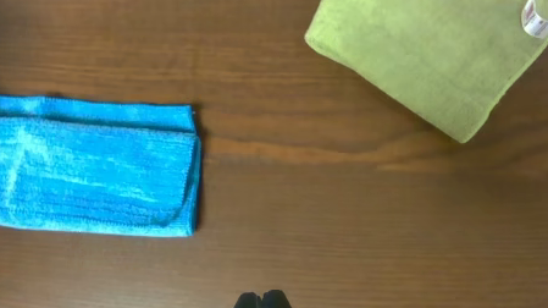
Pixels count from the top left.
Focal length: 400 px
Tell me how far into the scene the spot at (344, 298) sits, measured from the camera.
32 centimetres.

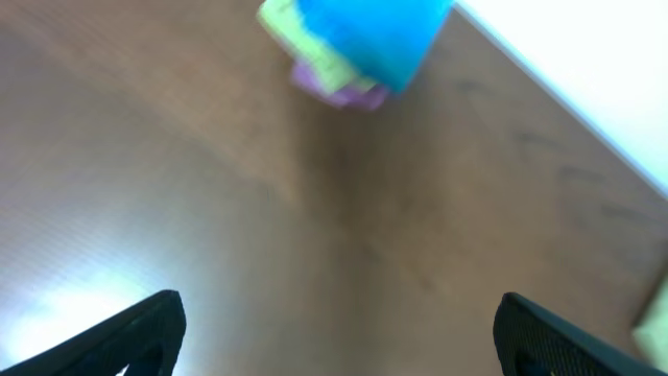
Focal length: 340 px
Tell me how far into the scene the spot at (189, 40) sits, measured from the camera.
34 centimetres.

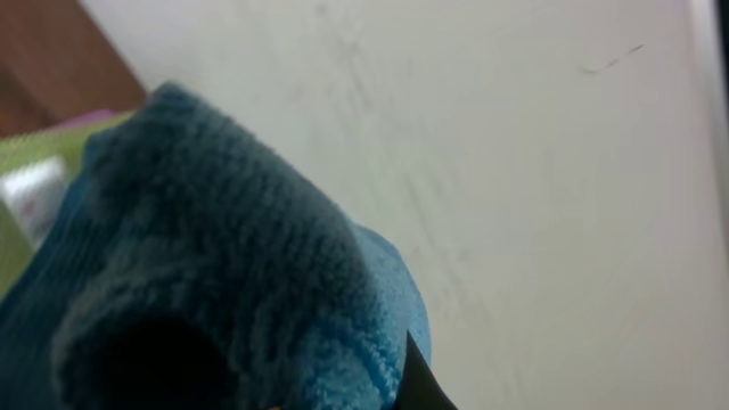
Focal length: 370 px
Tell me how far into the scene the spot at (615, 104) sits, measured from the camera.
27 centimetres.

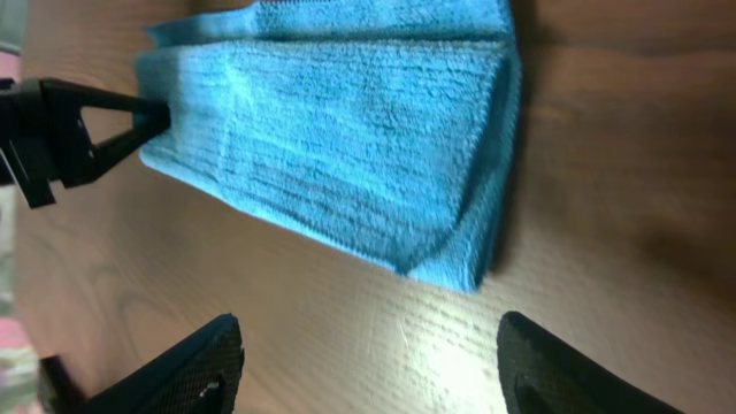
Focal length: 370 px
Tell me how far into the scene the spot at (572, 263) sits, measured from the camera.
12 centimetres.

